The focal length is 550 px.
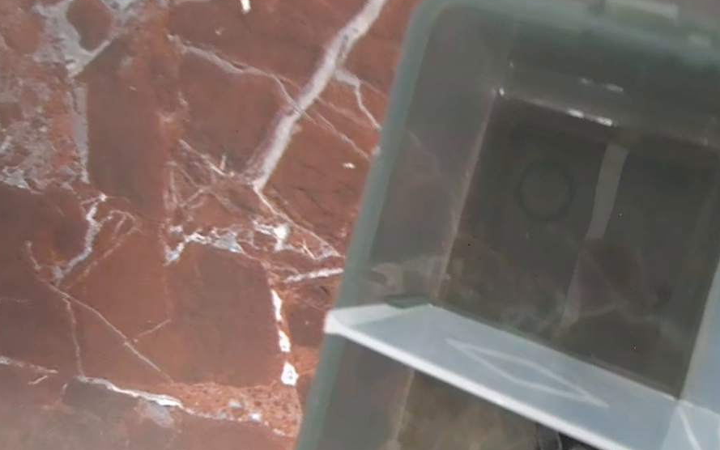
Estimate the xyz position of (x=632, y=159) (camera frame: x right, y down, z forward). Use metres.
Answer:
(0.070, -0.016, 0.131)

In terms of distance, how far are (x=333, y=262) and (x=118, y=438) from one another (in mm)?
97

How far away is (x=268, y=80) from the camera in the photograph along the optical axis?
7.26 inches

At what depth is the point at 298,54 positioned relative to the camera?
180 millimetres

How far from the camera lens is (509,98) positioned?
14.6 centimetres

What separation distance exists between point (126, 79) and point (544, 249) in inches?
5.90

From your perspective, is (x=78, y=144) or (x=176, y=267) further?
(x=78, y=144)

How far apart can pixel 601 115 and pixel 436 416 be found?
89 millimetres

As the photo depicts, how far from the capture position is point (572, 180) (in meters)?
0.14

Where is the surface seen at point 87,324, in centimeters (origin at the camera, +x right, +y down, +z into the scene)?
(-8.9, 3.3, 21.0)

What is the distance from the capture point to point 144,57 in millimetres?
206

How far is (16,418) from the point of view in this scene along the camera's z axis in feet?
0.73

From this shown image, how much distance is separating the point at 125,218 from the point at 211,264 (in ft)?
0.12

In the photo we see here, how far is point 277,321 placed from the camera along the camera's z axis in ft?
0.58

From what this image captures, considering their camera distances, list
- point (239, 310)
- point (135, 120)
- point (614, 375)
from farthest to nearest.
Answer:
point (135, 120)
point (239, 310)
point (614, 375)

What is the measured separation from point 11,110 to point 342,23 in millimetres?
130

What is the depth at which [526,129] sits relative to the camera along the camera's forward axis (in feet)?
0.47

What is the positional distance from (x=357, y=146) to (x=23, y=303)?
13.6 cm

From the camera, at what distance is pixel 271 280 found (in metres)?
0.18

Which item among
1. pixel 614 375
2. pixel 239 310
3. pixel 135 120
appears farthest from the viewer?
pixel 135 120

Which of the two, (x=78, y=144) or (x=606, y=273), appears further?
(x=78, y=144)

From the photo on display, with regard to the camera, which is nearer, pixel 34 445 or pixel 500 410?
pixel 500 410

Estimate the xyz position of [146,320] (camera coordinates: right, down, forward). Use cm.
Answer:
(-6.7, 3.0, 20.0)
